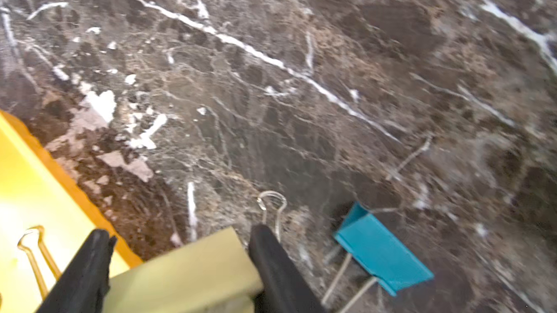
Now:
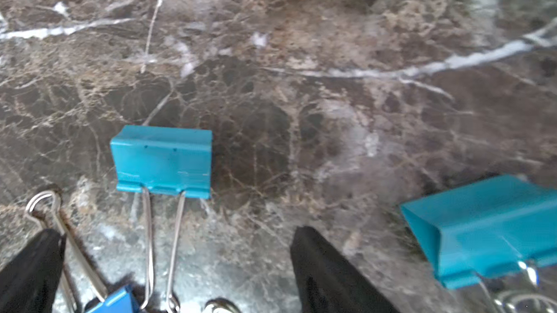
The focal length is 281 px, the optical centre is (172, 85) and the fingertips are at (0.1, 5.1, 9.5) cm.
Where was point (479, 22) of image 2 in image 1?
out of view
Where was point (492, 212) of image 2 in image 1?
out of view
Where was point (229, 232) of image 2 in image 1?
out of view
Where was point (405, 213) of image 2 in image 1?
out of view
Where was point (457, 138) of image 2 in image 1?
out of view
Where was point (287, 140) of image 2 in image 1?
[462, 308]
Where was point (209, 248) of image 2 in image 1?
out of view
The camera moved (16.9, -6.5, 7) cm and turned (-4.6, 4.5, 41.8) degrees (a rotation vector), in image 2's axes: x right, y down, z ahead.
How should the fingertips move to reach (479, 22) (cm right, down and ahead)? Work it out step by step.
Match in image 1: out of view, so can't triangulate
Estimated depth ≈ 14.4 cm
Right of the camera = (x − centre x) × depth ÷ focal length = (479 − 172) × 14.4 ÷ 281 = 15.7 cm
Down from the camera = (y − centre y) × depth ÷ focal length = (22 − 85) × 14.4 ÷ 281 = -3.2 cm
Offset = (right, down, depth) − fingertips = (15.7, -3.2, 14.4) − (0.1, 5.1, 9.5) = (15.6, -8.3, 4.9) cm
Is that point where the fingertips would close? no
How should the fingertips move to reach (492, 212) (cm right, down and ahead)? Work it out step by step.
Match in image 1: out of view, so can't triangulate
Estimated depth ≈ 11.2 cm
Right of the camera ≈ 12.8 cm
Down from the camera ≈ 4.7 cm
Offset = (right, down, depth) − fingertips = (12.8, 4.7, 11.2) − (0.1, 5.1, 9.5) = (12.7, -0.4, 1.7) cm
Is that point where the fingertips would close? no
